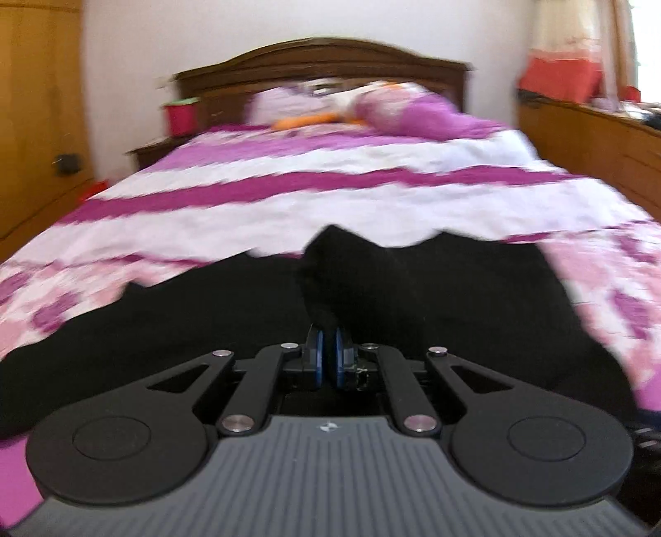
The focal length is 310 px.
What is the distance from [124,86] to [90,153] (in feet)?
2.126

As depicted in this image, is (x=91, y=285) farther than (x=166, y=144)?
No

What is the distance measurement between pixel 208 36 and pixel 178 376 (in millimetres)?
2382

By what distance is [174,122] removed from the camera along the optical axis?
1731 millimetres

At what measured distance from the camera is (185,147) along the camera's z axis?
1.339m

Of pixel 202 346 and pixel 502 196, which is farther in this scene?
pixel 502 196

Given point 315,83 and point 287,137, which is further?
point 315,83

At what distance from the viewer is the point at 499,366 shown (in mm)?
206

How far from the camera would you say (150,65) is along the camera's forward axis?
5.522 feet

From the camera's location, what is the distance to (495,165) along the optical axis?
0.728 m

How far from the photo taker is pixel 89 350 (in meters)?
0.214

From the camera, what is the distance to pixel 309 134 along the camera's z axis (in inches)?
49.06

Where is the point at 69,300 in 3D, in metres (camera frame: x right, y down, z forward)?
(-0.338, 0.054, 0.292)

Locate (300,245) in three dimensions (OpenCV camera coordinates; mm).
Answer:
(-38, -17, 392)

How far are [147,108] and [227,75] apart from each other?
0.700 meters

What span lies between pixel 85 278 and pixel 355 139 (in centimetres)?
92.1

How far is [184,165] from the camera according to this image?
3.288ft
